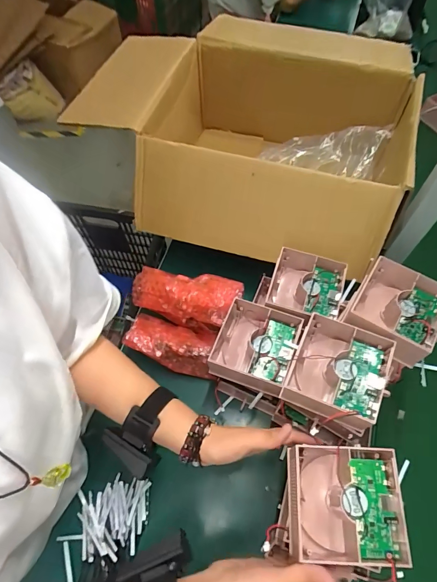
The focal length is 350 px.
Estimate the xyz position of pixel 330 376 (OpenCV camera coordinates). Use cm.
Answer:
(13.3, 10.2, 39.7)

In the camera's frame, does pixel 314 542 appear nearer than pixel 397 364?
Yes

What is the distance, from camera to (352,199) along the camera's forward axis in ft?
1.644

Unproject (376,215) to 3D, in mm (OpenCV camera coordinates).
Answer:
(234, -111, 510)

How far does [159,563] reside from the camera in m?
0.318

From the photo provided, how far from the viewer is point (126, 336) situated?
21.39 inches

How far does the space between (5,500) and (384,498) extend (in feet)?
1.063

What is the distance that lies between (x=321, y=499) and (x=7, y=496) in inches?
11.29

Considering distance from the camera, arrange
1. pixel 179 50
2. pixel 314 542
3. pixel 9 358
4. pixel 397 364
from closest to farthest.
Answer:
pixel 9 358 < pixel 314 542 < pixel 397 364 < pixel 179 50

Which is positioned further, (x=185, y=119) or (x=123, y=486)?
(x=185, y=119)

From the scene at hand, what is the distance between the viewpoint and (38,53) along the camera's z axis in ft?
6.779

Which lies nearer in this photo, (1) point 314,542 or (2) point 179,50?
(1) point 314,542

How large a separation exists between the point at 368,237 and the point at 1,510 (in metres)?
0.534

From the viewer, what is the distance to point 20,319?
23.8 centimetres

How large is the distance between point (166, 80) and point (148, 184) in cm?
30.3

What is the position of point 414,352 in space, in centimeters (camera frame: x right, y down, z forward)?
(22.8, 7.1, 38.7)

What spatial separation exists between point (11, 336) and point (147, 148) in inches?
16.27

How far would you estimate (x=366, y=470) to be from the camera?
0.331 meters

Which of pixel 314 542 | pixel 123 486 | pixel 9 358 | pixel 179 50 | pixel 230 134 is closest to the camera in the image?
pixel 9 358

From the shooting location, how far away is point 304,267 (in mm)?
533

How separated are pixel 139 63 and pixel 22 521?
765 mm

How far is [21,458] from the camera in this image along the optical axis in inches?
9.54

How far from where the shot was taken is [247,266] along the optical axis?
0.775 m
